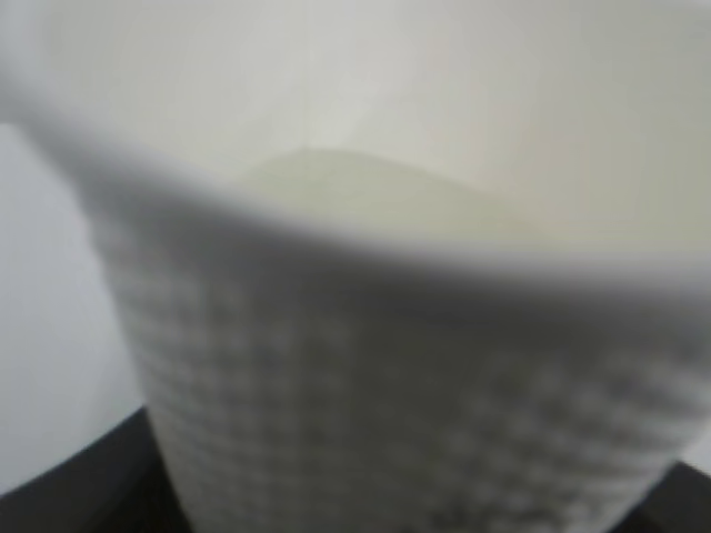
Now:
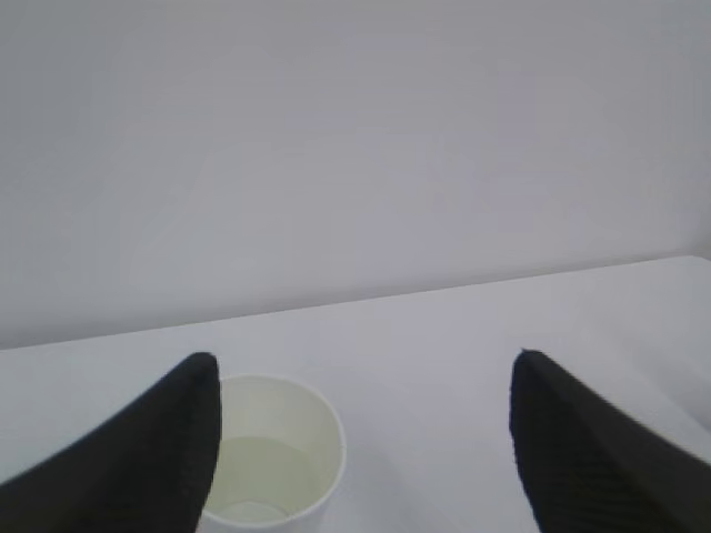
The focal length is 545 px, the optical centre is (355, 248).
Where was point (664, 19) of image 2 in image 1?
out of view
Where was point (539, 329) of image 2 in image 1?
out of view
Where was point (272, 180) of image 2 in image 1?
out of view
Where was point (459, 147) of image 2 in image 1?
out of view
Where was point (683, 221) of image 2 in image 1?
out of view
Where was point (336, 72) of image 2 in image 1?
out of view
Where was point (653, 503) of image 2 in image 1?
on the gripper
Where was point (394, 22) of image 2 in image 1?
out of view
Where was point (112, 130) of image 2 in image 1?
out of view
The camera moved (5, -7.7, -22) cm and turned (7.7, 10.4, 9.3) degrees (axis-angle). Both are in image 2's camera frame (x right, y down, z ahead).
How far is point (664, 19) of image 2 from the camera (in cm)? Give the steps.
Same point in image 1: out of view, so can't triangulate
Estimated depth ≈ 56.0 cm
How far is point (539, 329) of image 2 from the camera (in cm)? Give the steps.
Same point in image 1: out of view, so can't triangulate
Estimated depth ≈ 58.6 cm
